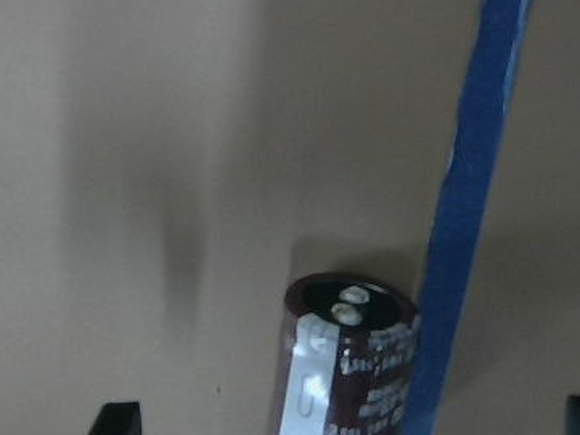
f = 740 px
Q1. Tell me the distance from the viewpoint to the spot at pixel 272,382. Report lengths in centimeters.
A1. 19.2 centimeters

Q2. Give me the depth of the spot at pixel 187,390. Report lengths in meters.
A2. 0.194 meters

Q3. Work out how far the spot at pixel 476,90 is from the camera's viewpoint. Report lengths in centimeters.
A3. 16.2 centimeters

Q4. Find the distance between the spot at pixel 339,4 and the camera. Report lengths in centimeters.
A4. 15.7 centimeters

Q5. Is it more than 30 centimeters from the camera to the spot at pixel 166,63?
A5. nope

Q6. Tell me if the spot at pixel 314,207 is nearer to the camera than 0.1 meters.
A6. nope

